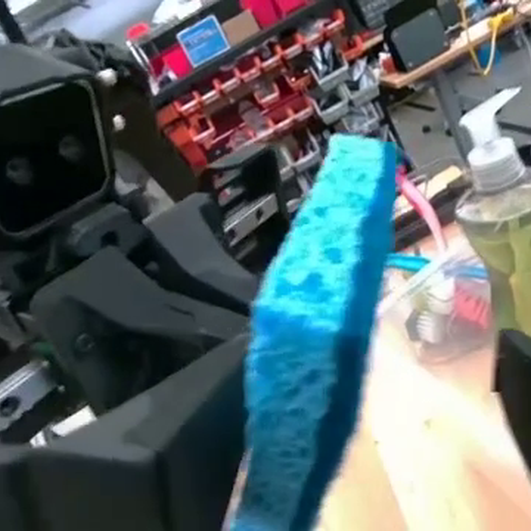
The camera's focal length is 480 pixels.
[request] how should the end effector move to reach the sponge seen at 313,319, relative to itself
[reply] left by 0.5 in, then up by 1.1 in, then back by 1.6 in
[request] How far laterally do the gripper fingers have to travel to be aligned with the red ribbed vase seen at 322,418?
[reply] can't see any red ribbed vase
